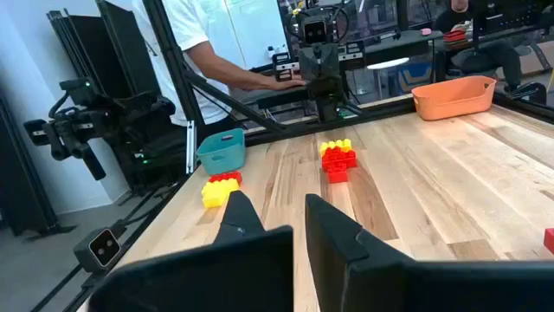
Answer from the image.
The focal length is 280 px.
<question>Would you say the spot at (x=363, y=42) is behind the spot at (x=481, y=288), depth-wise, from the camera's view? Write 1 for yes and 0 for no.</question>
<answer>1</answer>
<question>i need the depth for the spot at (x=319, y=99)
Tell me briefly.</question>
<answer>Estimated at 73.1 cm.</answer>
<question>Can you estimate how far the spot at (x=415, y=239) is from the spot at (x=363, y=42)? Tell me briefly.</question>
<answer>40.0 cm</answer>
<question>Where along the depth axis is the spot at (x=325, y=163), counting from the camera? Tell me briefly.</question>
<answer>I'd estimate 51.4 cm.</answer>
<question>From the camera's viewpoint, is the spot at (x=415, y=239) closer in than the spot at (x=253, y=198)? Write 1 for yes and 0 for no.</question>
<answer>1</answer>
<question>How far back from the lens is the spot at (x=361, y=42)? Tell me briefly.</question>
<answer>The camera is 55.7 cm from the spot at (x=361, y=42).</answer>
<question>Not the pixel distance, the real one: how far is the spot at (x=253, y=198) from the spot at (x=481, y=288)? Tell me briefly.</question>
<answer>approx 47.6 cm</answer>
